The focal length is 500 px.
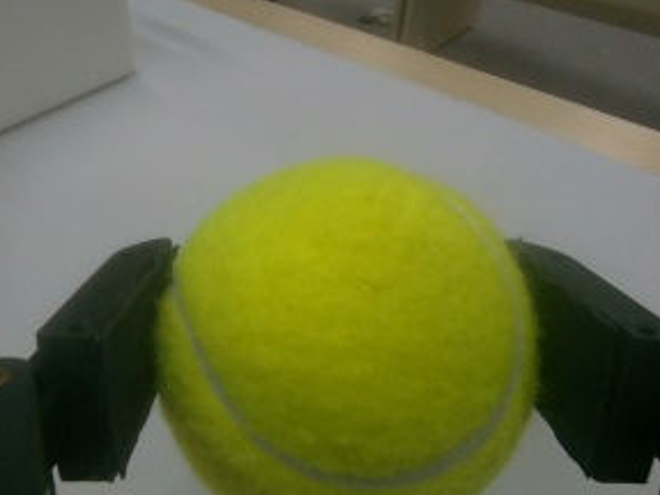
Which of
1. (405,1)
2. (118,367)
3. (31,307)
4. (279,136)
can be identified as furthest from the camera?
(405,1)

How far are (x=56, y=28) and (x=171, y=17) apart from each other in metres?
0.17

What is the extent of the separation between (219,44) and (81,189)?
0.20 metres

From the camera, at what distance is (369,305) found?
7.4 centimetres

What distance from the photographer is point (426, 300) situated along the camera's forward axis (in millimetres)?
76

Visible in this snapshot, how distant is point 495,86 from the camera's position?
431 millimetres

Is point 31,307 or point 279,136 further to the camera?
point 279,136

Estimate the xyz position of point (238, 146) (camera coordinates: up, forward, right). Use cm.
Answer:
(6.5, 31.4, -5.9)

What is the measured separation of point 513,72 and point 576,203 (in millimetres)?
1776

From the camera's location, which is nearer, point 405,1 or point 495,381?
point 495,381

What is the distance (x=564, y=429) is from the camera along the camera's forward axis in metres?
0.08

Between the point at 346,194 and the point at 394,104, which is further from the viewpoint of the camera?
the point at 394,104

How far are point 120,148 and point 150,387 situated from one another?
26.2 cm

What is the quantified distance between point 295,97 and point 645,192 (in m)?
0.23

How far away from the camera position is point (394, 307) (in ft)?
0.25

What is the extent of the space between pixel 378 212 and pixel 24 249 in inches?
9.11

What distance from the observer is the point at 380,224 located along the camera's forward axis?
7.7 cm

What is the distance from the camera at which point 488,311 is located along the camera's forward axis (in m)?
0.08

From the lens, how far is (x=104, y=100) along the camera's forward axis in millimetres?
342

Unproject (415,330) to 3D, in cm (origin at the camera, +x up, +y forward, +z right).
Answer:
(-1.2, 7.5, 1.2)

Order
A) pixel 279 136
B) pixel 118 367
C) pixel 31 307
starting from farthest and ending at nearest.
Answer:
pixel 279 136
pixel 31 307
pixel 118 367

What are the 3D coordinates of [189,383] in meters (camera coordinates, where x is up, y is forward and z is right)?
(-0.021, 0.077, -0.022)

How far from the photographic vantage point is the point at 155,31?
0.42 meters
